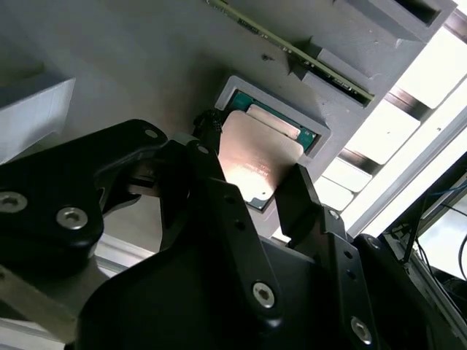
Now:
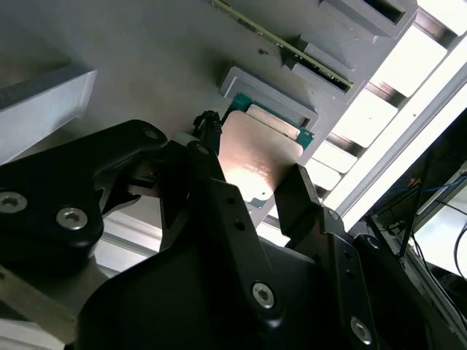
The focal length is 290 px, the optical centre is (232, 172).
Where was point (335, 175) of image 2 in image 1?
[347, 194]
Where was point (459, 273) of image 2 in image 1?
[463, 277]
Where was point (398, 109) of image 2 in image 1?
[421, 122]
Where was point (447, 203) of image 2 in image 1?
[452, 207]
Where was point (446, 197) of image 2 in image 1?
[452, 200]
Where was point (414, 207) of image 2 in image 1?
[419, 211]
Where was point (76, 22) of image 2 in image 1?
[48, 23]
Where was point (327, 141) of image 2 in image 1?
[339, 157]
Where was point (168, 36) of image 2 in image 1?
[156, 39]
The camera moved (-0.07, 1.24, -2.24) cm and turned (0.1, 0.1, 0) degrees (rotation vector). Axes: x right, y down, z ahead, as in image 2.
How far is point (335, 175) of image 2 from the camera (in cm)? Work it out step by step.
Match in image 1: (347, 194)
Lens distortion: small
Without the rotation = (347, 194) rotated by (-0.1, -0.1, 0) degrees = (346, 194)
Shift in y = 194 - 175 = 19 px
Pixels from centre = 194 - 172 = 22 px
Depth = (focal length * move down - pixels from centre * move ahead) / shift = (290 * 1.24 - 22 * (-2.24)) / 19 = (359.6 - (-49.28)) / 19 = 408.88 / 19 = 21.5 cm
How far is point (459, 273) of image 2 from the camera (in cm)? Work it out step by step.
Match in image 1: (463, 277)
Lens distortion: small
Without the rotation = (463, 277) rotated by (-0.1, -0.1, 0) degrees = (462, 277)
Shift in y = 277 - 273 = 4 px, too small to triangulate
Estimated depth ~ 126.9 cm
